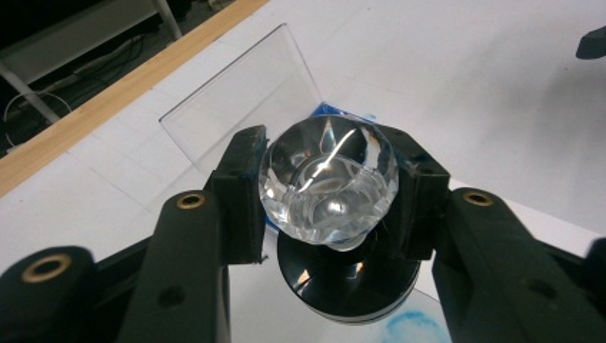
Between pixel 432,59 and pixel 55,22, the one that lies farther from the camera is pixel 55,22.
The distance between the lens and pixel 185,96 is 37.2 centimetres.
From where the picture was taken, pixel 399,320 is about 19.7 centimetres away.
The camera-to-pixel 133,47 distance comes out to 176.0 centimetres.
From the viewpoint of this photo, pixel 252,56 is 24.7 centimetres away.
